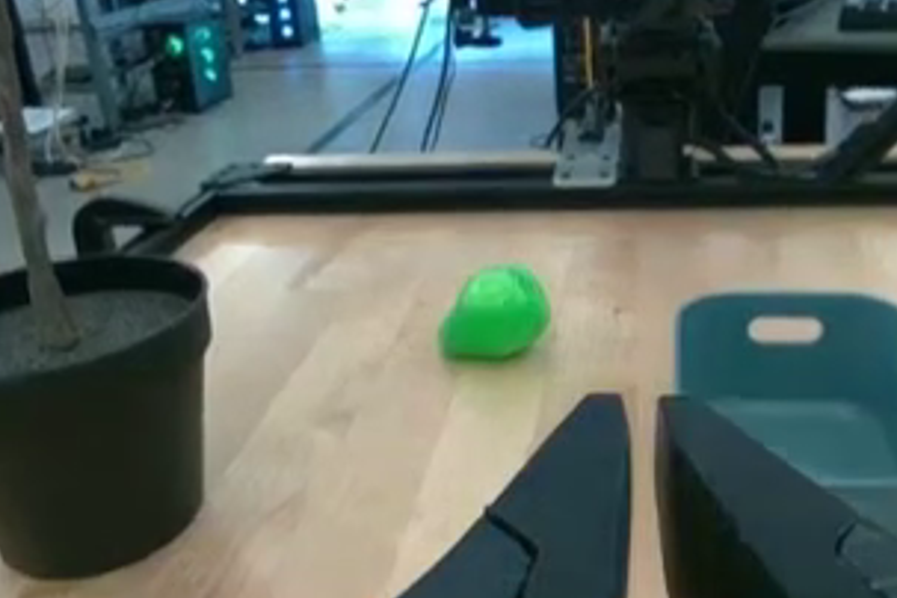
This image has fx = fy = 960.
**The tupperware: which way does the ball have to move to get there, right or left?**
right

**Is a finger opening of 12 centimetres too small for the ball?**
Nope.

